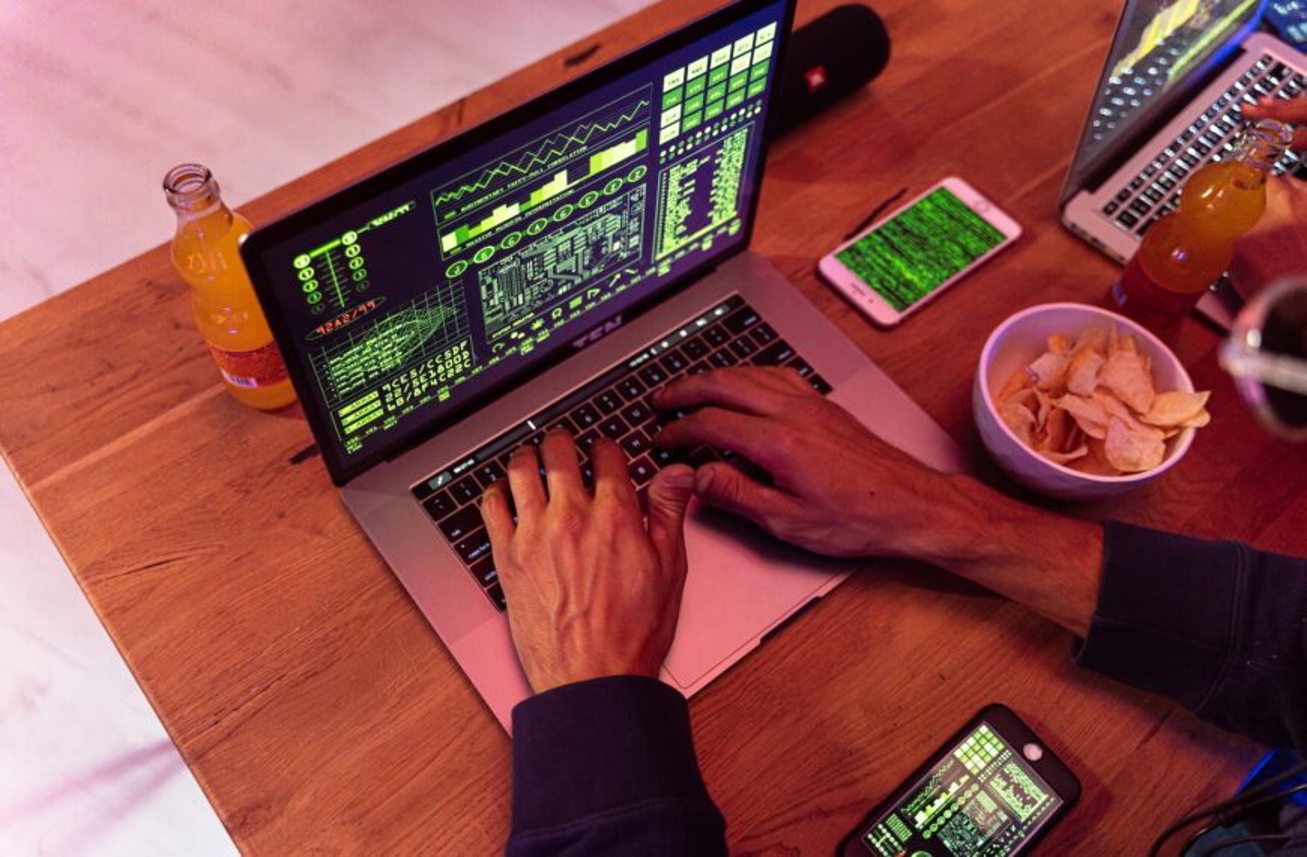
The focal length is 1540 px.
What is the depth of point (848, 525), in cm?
96.6
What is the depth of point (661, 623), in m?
0.938
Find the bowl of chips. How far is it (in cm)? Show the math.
Pixel: (1083, 403)
Endpoints: (978, 373), (1204, 424)
Apparent size = sqrt((1204 - 978)^2 + (424 - 373)^2) = 232 px
Actual size: about 14.8 cm
Distance from the camera = focal length * actual size / apparent size = 1540 * 14.8 / 232 = 98.2 cm
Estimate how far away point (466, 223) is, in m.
0.878
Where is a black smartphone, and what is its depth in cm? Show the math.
Pixel: (971, 796)
Endpoints: (839, 853), (1061, 763)
Apparent size = sqrt((1061 - 839)^2 + (853 - 763)^2) = 240 px
Actual size: about 14.3 cm
Distance from the camera = focal length * actual size / apparent size = 1540 * 14.3 / 240 = 91.8 cm
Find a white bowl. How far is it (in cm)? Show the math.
Pixel: (1025, 351)
Endpoints: (990, 334), (1154, 478)
Apparent size = sqrt((1154 - 990)^2 + (478 - 334)^2) = 218 px
Actual size: about 14.1 cm
Distance from the camera = focal length * actual size / apparent size = 1540 * 14.1 / 218 = 99.6 cm
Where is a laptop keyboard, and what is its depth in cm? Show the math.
Pixel: (612, 421)
Endpoints: (437, 526), (768, 325)
Apparent size = sqrt((768 - 437)^2 + (526 - 325)^2) = 387 px
Actual size: about 25.4 cm
Distance from the camera = focal length * actual size / apparent size = 1540 * 25.4 / 387 = 101.1 cm
